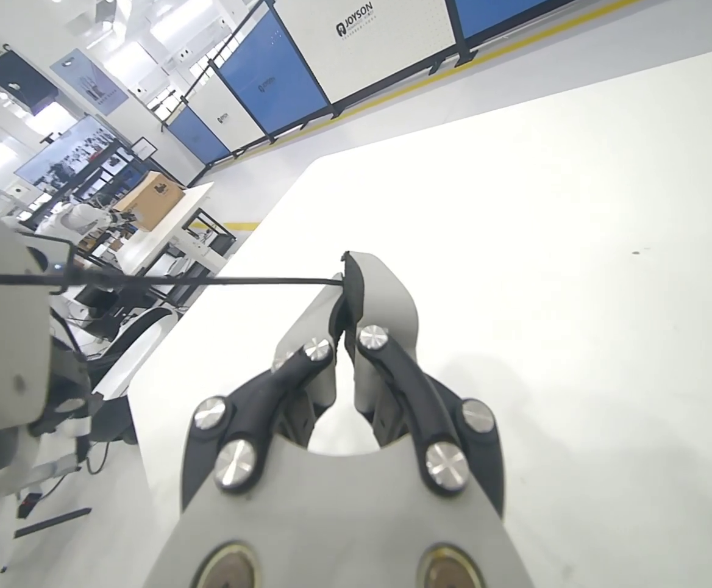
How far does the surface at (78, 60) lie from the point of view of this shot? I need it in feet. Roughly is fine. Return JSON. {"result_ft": 10}
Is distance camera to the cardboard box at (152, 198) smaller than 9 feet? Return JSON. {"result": true}
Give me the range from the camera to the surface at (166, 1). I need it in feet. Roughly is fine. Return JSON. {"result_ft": 12}
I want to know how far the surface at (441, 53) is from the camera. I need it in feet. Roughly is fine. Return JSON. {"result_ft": 6}
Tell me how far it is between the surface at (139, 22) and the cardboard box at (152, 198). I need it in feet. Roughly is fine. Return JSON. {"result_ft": 15}
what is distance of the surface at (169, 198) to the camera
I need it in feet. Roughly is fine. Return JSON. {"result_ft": 5}
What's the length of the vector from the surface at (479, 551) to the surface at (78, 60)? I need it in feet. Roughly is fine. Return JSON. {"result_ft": 17}
